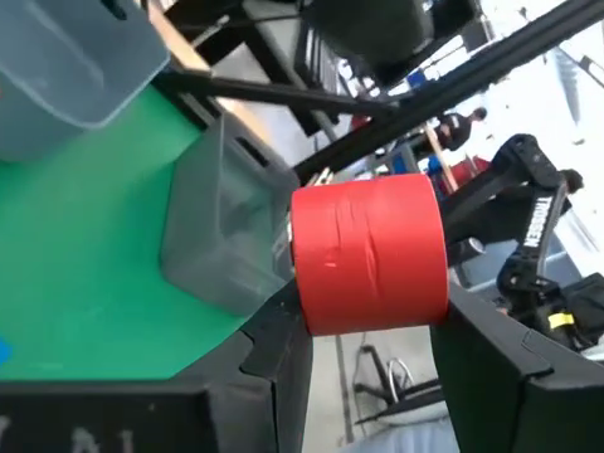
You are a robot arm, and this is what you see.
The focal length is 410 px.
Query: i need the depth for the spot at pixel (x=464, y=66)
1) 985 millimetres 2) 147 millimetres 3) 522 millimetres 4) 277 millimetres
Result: 3)
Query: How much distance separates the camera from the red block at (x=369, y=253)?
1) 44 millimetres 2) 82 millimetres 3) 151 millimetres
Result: 2)
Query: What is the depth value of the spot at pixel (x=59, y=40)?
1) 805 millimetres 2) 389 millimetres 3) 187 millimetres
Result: 2)
